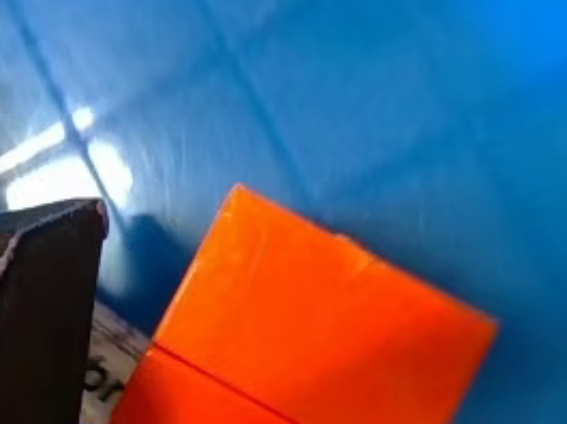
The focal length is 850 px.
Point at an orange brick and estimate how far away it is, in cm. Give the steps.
Location: (313, 328)
Edges: (194, 261), (456, 406)
Apparent size = √((456 − 194)² + (406 − 261)²) = 299 px
Physical size ≈ 3.5 cm
Distance = focal length × physical size / apparent size = 850 × 3.5 / 299 = 9.9 cm
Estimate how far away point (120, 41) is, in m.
0.121
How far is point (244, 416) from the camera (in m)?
0.098
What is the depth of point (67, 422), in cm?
8.9
